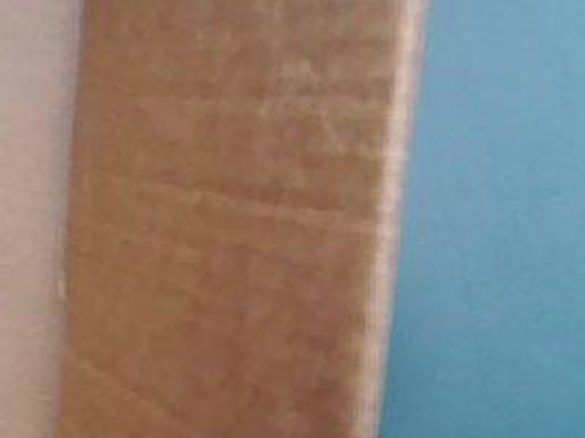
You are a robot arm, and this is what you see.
Input: What's the camera depth reading for pixel 548,181? (in millimetres)
Output: Depth: 241 mm.
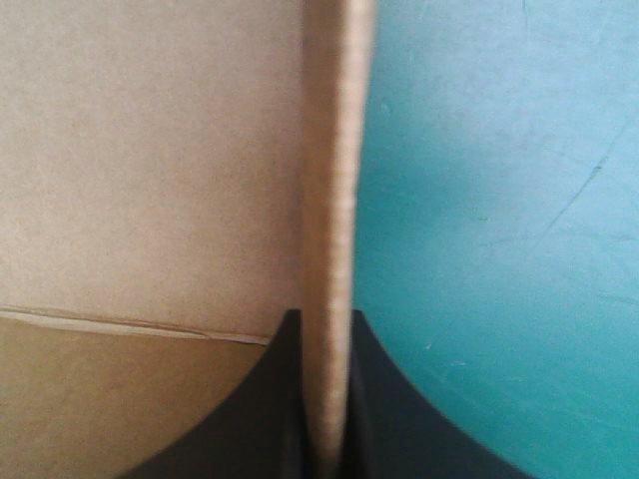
Input: What's the camera depth reading for pixel 52,267? (in millimetres)
Output: Depth: 179 mm.
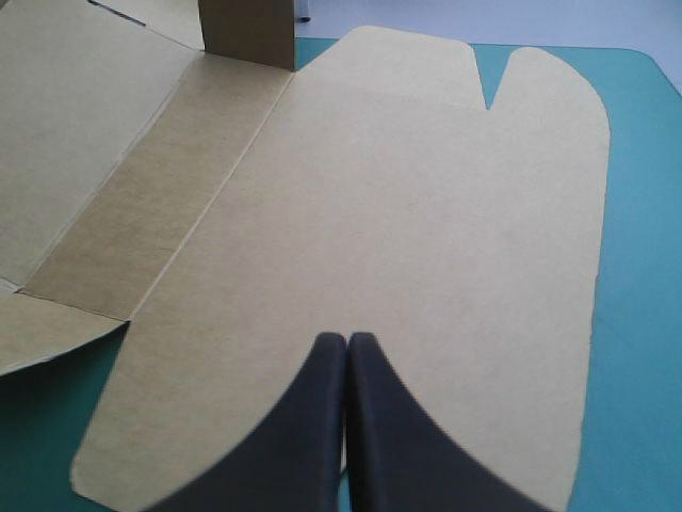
Input: What's the camera depth reading for pixel 376,485? (in millimetres)
Output: Depth: 66 mm.
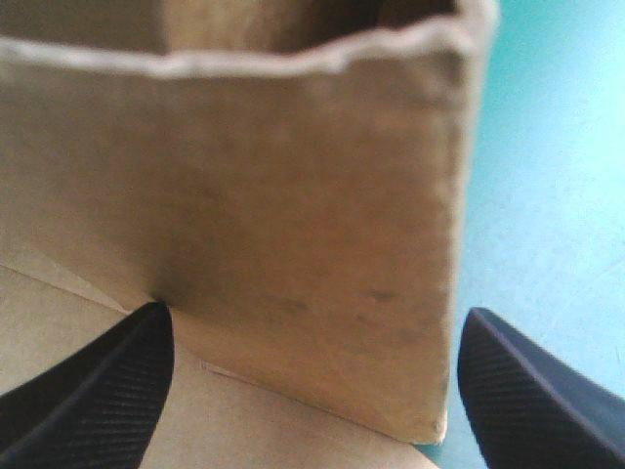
Input: What's the camera depth reading for pixel 331,340? (in millimetres)
Output: Depth: 113 mm.
